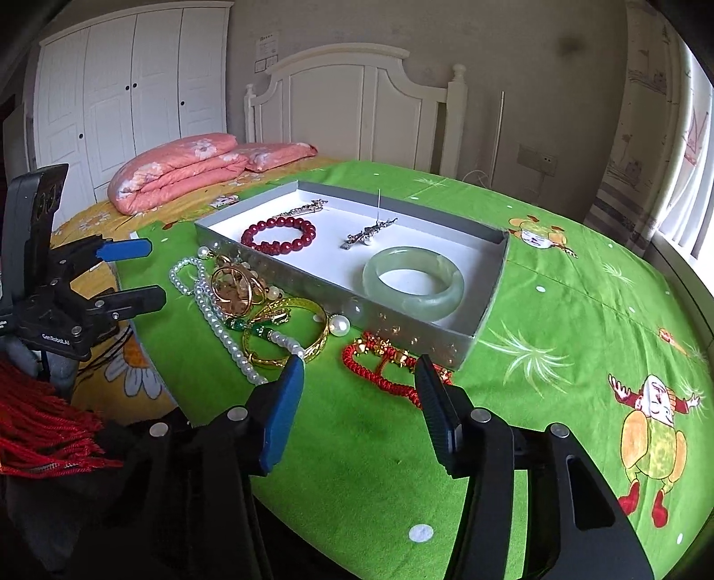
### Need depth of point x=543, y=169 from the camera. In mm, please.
I'd estimate 875 millimeters.

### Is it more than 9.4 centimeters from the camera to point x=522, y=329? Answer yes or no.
yes

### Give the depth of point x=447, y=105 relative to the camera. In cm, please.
Close to 93.4 centimeters.

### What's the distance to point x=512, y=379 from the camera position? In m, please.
The camera is 0.150 meters from point x=512, y=379.

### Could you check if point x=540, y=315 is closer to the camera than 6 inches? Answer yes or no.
no

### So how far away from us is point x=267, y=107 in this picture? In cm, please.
Point x=267, y=107 sits about 150.5 centimeters away.

